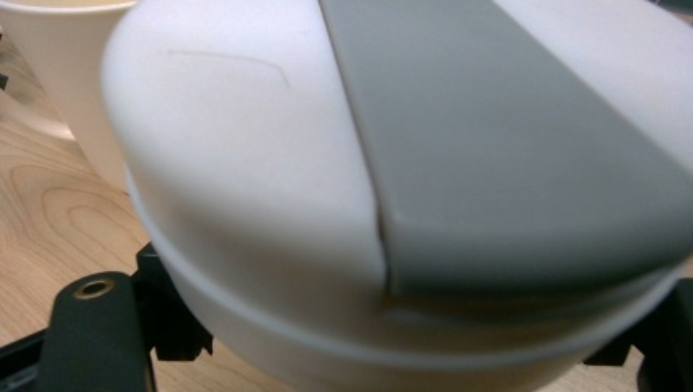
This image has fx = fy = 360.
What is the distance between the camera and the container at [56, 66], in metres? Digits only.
0.122
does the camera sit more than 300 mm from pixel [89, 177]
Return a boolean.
False
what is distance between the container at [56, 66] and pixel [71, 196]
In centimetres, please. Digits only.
8.1
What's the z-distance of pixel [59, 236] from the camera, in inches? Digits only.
6.4
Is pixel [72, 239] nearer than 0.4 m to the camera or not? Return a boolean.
True
